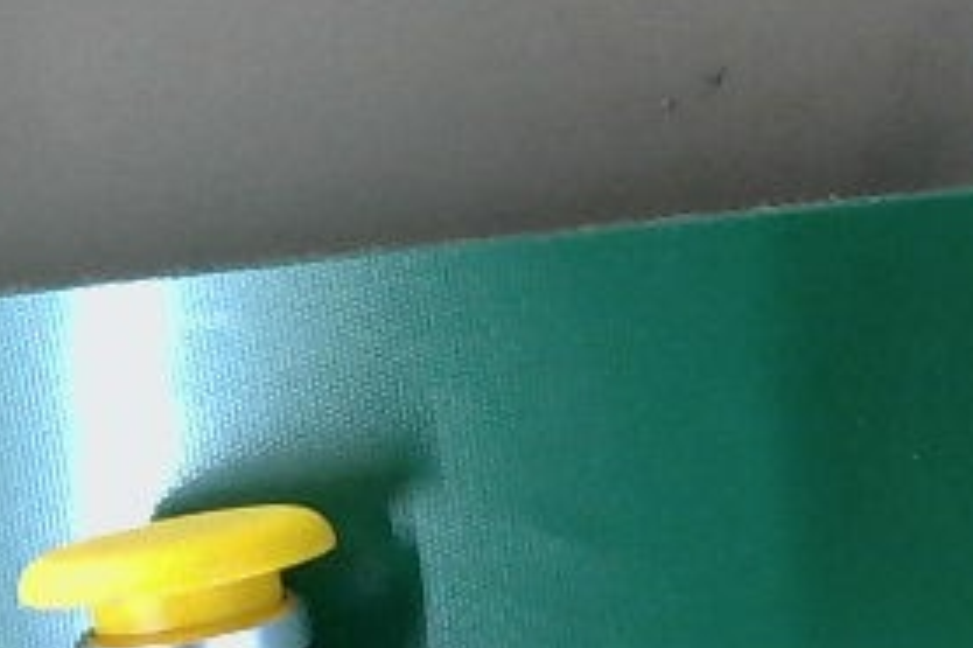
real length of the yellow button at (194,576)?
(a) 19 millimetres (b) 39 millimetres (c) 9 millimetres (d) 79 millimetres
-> b
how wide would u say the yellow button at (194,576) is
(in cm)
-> 1.7 centimetres
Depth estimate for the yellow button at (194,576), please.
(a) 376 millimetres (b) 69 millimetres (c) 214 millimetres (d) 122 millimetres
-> c
